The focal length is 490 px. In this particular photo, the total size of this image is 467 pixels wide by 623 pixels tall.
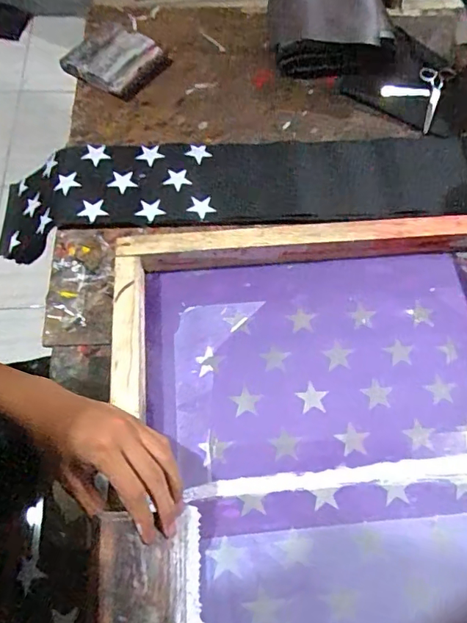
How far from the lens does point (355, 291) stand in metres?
0.57

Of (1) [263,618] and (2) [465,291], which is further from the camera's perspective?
(2) [465,291]

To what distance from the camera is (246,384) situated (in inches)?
20.11

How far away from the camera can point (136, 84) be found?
65.5cm

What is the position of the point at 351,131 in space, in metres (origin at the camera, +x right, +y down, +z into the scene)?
(0.163, -0.248, 0.675)

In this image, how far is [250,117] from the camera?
670 mm

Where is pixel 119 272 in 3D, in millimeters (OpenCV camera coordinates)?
(-122, -41, 521)

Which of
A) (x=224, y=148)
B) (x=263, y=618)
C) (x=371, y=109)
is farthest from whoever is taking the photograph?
(x=371, y=109)

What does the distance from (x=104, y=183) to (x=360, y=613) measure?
52.3cm

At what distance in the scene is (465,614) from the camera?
42.3 cm

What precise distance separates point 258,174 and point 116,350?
0.29m

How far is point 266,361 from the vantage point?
52.5cm

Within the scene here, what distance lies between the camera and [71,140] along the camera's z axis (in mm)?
628

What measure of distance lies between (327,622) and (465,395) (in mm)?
263

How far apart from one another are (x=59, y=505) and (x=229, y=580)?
164 mm

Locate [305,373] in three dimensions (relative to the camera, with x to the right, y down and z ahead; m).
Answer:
(0.076, 0.066, 0.520)

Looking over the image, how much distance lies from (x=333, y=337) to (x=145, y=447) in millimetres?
245

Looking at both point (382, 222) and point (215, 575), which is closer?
point (215, 575)

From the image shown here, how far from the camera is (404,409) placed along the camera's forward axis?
50.9 cm

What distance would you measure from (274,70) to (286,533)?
1.957 ft

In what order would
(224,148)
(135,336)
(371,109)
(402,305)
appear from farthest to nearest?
(371,109) → (224,148) → (402,305) → (135,336)

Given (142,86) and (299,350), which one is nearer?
(299,350)

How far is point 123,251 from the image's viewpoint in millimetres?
525
